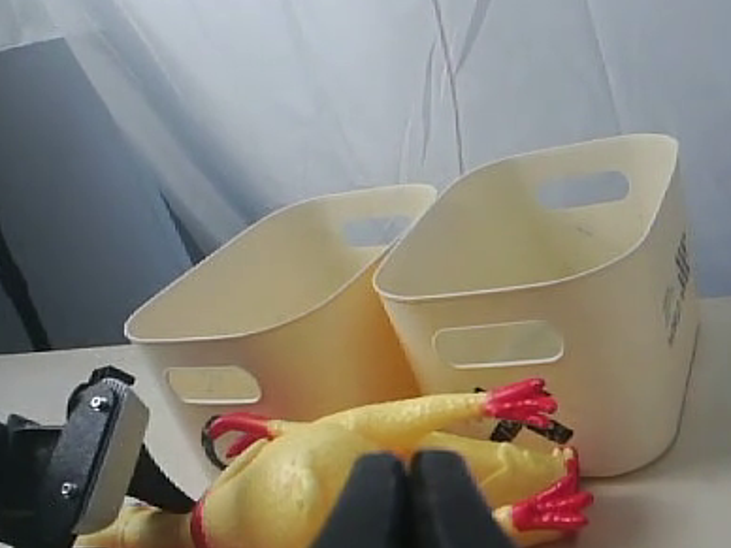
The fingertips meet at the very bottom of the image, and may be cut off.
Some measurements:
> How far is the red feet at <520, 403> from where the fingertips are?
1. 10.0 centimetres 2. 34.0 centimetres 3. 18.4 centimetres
2. 34.0 centimetres
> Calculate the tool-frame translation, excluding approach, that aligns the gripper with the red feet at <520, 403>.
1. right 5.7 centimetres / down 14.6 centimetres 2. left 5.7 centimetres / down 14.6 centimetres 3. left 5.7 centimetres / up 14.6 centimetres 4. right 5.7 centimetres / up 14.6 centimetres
1. right 5.7 centimetres / down 14.6 centimetres
